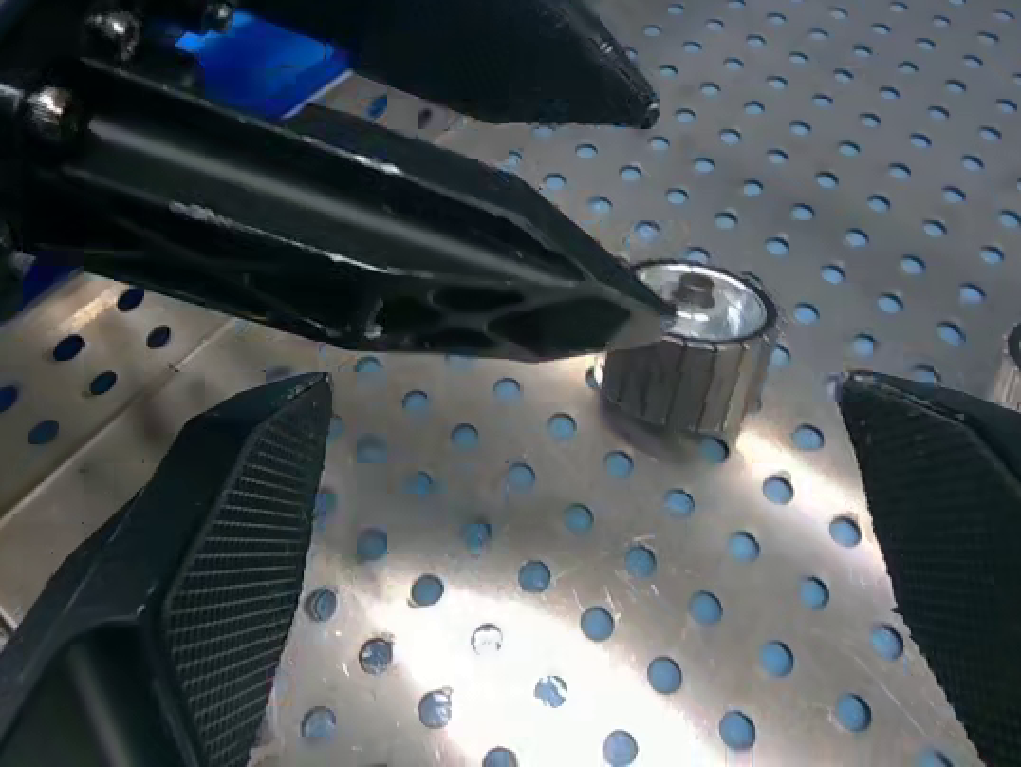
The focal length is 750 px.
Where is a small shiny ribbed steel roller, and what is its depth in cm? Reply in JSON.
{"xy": [687, 382], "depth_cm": 16.4}
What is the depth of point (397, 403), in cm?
18.2
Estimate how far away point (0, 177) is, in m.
0.081
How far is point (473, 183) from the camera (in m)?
0.085
